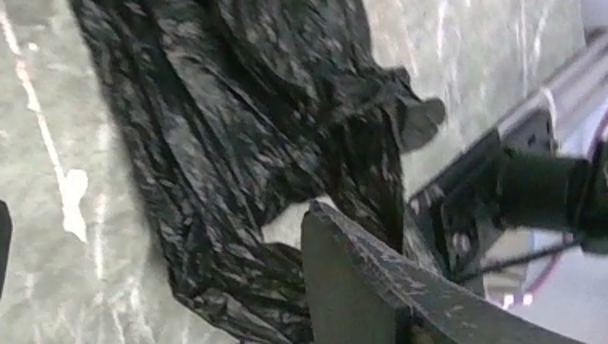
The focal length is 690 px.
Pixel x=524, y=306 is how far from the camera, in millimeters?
659 mm
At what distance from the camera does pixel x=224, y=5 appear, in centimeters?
27.1 cm
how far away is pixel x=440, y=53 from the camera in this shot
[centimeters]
53.8 cm
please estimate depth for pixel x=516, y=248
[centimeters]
64.1 cm
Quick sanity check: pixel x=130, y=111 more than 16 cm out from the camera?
Yes
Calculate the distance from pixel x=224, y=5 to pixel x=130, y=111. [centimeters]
7.5 cm
